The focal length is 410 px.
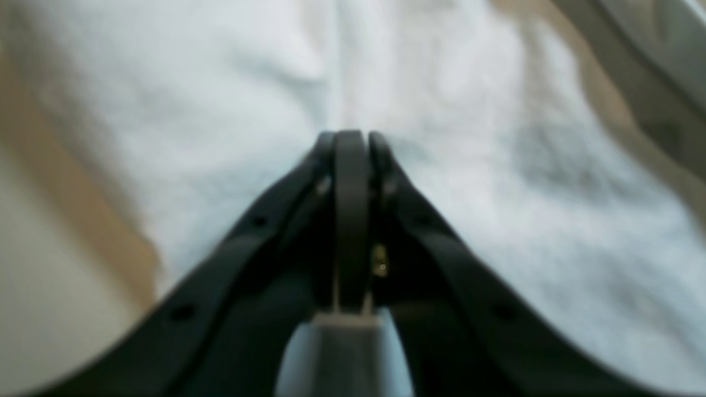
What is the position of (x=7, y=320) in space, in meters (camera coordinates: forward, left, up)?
(0.128, 0.108, -0.038)

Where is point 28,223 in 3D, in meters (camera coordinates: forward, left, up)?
(0.131, 0.104, -0.008)

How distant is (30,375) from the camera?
128mm

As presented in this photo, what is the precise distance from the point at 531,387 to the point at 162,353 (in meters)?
0.048

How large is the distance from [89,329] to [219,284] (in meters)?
0.089

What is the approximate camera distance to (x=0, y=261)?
12.9 centimetres

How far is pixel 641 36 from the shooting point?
14.5 centimetres

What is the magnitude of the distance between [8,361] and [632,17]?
0.783 ft

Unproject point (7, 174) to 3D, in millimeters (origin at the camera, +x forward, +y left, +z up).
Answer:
(131, 112, 8)

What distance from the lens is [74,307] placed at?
12.9 cm

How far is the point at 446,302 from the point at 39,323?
130mm

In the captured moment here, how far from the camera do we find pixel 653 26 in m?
0.144

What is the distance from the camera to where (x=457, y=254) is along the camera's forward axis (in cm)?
7.7

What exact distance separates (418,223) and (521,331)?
3.2 cm

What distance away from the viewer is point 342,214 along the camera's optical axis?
97 millimetres

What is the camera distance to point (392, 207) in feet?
0.303

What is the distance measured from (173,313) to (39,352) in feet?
0.328

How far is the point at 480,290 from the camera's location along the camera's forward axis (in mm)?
69
